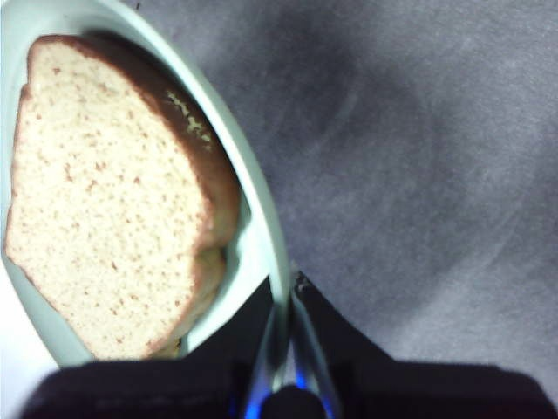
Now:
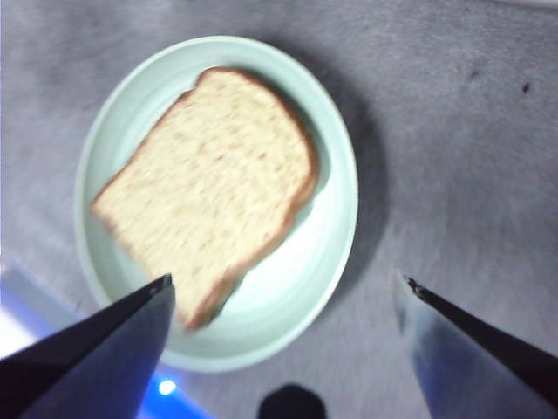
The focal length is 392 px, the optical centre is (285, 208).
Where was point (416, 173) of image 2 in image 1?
[513, 115]
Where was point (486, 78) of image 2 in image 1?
out of view
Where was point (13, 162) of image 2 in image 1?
hidden
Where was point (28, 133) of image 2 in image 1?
hidden
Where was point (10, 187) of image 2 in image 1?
hidden
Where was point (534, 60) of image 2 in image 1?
out of view
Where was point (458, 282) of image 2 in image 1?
[540, 234]
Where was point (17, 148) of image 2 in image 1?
hidden
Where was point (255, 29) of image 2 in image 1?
out of view
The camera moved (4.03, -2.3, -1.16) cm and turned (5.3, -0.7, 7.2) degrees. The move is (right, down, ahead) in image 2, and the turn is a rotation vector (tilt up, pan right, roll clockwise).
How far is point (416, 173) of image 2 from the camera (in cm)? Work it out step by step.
Match in image 1: (513, 115)
Lens distortion: small
With the camera's turn undone = (513, 115) rotated by (-5.3, 0.7, -7.2) degrees = (504, 124)
Shift in x = 504 - 416 = 88 px
Pixels from centre = 504 - 285 = 219 px
Depth = (focal length · move right - pixels from centre · move ahead) / shift = (392 · 4.03 - 219 · (-1.16)) / 88 = (1579.76 - (-254.04)) / 88 = 1833.8 / 88 = 20.8 cm
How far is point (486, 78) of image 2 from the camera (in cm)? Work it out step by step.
Match in image 1: out of view, so can't triangulate
Depth ≈ 20.0 cm
